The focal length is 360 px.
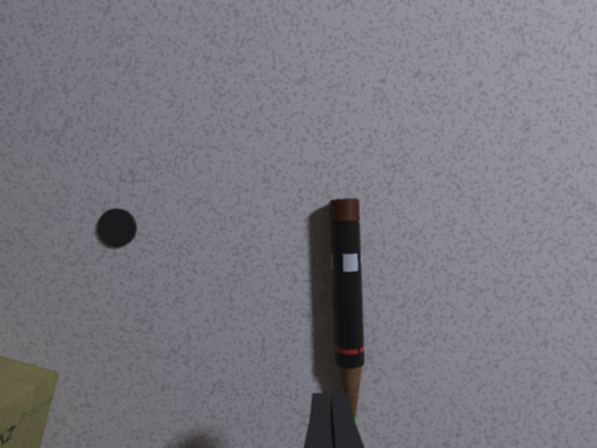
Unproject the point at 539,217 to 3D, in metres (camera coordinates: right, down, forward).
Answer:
(0.129, -0.004, 0.191)

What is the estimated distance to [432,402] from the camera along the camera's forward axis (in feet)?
0.634

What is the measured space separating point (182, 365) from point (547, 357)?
19.8 cm

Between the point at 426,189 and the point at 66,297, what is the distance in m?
0.206

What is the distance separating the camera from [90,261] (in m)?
0.196

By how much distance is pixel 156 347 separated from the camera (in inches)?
7.71

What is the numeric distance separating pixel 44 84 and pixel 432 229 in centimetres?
22.6

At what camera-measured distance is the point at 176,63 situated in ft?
0.635

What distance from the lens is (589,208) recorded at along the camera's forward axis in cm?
19.0

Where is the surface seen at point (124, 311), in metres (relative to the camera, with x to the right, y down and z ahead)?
(-0.096, 0.048, 0.196)

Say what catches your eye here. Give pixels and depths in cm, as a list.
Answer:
- coin (117, 227): 19.3 cm
- marker (347, 295): 17.8 cm

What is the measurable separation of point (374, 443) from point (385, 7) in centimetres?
23.6

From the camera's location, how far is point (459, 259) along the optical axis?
19.2cm

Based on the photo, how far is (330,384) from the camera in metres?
0.194

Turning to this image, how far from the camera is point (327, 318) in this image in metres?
0.194
